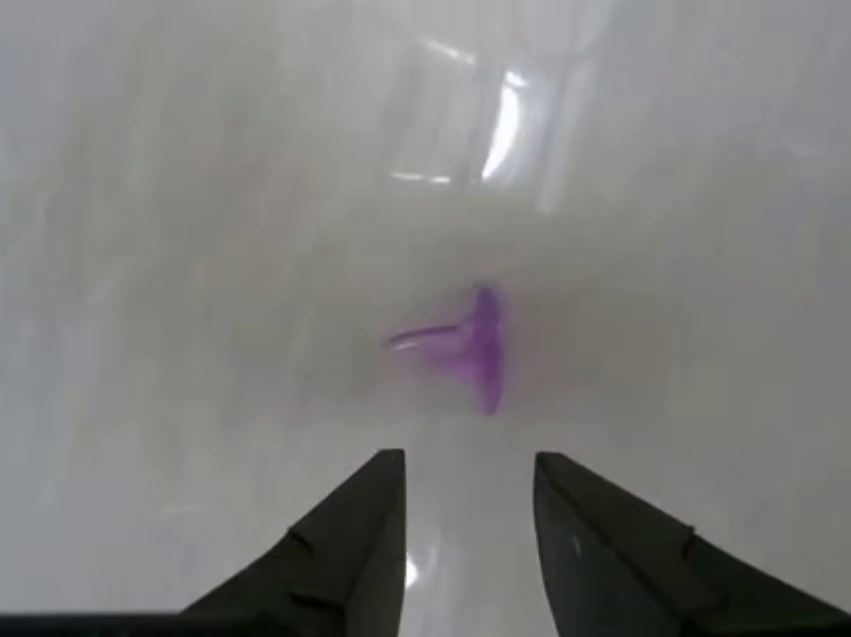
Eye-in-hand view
The distance separating the purple trinket from the fingertips is 25 millimeters.
